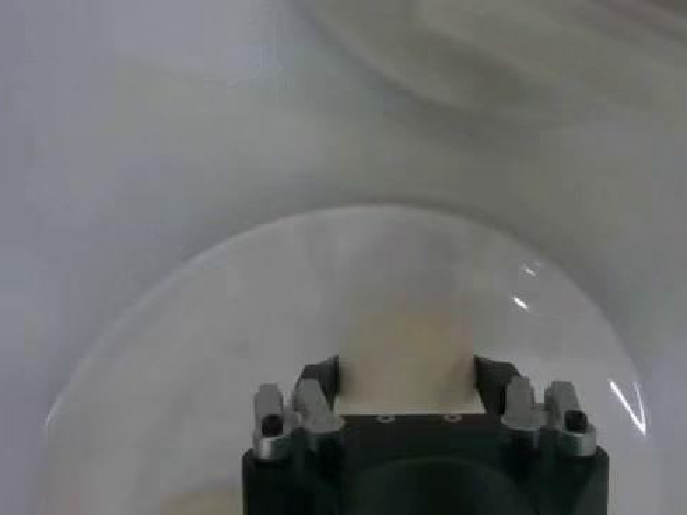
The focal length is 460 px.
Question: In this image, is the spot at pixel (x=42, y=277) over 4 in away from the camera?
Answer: yes

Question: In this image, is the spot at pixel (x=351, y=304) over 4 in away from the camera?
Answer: yes

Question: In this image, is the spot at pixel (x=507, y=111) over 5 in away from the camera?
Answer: yes

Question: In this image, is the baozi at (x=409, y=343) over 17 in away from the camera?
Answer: no

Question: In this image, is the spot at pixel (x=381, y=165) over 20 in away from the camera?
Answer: no

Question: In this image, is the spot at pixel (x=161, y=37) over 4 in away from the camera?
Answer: yes

